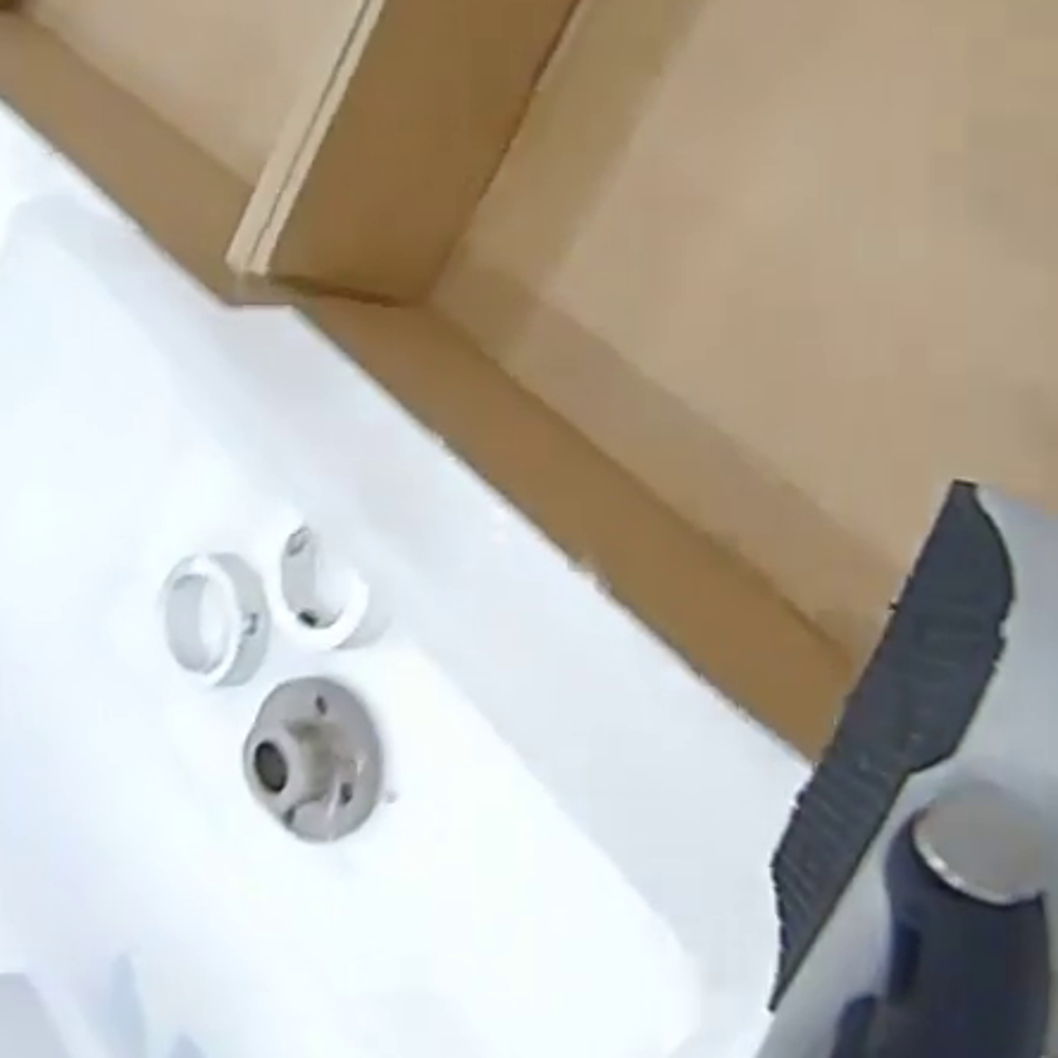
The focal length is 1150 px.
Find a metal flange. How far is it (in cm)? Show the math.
Position in the image: (318, 754)
Endpoints: (267, 807), (367, 708)
Size in the image = sqrt((367 - 267)^2 + (807 - 708)^2) = 141 px
Actual size ≈ 4.6 cm
Distance from the camera = focal length * actual size / size in the image = 1150 * 4.6 / 141 = 37.5 cm
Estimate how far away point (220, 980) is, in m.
0.441
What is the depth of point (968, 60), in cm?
24.9
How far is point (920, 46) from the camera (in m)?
0.256
